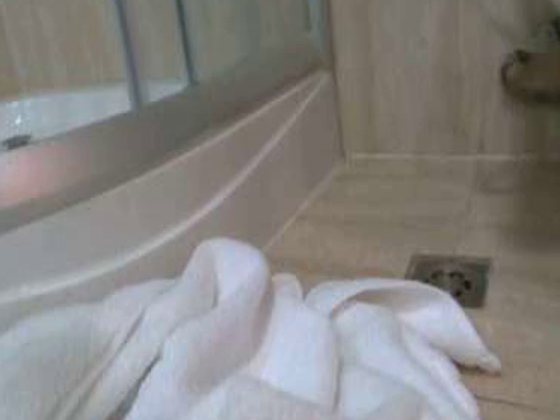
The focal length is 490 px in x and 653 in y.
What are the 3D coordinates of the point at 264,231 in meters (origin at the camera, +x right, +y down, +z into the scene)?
(-0.020, 0.025, 0.722)

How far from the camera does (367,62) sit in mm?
894

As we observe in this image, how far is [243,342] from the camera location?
36.8cm

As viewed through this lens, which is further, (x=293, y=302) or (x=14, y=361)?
(x=293, y=302)

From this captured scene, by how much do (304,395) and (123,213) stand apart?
30.5 cm

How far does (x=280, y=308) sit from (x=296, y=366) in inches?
2.48

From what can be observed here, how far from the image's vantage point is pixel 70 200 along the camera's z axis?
0.518m

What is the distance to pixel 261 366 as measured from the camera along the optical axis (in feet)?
1.147

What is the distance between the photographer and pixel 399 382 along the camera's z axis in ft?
1.090

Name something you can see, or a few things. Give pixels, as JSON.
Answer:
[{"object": "towel", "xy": [278, 376]}]

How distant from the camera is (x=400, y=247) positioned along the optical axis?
2.127 feet

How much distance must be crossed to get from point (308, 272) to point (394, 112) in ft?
1.191

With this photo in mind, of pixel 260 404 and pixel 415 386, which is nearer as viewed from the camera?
pixel 260 404

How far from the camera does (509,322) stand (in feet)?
1.593

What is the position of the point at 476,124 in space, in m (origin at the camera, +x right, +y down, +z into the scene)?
(0.336, -0.109, 0.828)

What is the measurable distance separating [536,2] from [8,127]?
3.430 ft

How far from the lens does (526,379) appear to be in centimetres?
41.7

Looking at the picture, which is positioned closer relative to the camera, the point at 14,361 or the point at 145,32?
the point at 14,361
